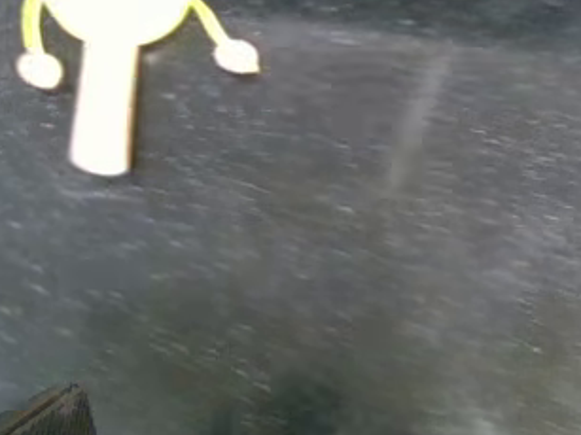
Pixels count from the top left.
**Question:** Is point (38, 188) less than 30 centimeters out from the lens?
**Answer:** Yes.

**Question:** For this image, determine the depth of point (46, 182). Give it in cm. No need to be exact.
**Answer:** 23 centimeters.

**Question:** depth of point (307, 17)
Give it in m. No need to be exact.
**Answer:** 0.25 meters.

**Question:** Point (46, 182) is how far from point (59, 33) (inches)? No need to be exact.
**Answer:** 2 inches.

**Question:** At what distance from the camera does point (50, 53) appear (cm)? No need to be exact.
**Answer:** 24 centimeters.

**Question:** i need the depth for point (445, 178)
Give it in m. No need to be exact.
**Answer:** 0.22 meters.

